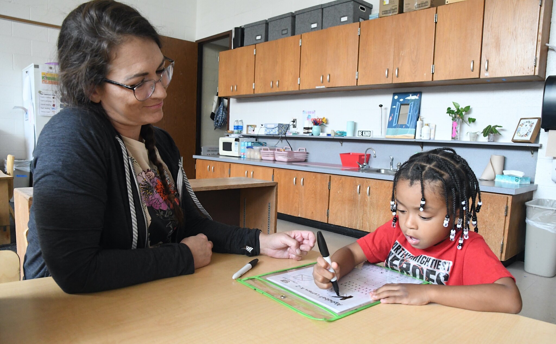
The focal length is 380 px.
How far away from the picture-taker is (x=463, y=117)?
3643 mm

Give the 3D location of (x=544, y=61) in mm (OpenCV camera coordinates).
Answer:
(2178, -904, 3121)

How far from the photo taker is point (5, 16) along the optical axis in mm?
5082

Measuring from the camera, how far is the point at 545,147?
10.5 ft

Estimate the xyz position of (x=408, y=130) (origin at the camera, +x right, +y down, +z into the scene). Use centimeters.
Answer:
(134, -43, 394)

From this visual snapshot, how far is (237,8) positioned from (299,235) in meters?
5.60

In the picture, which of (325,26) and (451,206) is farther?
(325,26)

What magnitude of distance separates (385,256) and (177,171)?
0.76 meters

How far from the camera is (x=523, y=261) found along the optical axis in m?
3.31

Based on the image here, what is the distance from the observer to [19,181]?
16.6 ft

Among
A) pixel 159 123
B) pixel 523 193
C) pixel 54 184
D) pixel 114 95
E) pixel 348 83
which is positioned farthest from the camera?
pixel 159 123

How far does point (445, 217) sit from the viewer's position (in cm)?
111

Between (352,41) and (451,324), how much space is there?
12.3ft

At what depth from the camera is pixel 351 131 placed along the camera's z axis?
448 centimetres

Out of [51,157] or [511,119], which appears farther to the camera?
[511,119]

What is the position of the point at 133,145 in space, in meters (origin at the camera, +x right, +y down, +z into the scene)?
(-0.42, -0.08, 1.12)

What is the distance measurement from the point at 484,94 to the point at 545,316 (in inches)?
80.9

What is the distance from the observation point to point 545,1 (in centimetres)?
296

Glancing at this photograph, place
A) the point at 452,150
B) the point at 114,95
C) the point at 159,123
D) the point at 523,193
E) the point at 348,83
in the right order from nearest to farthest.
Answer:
the point at 114,95, the point at 452,150, the point at 523,193, the point at 348,83, the point at 159,123

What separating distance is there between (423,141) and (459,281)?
2.95 m

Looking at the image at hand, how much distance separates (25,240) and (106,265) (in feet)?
3.84

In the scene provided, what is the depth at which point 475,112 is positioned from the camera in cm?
361

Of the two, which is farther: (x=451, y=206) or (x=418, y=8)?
(x=418, y=8)
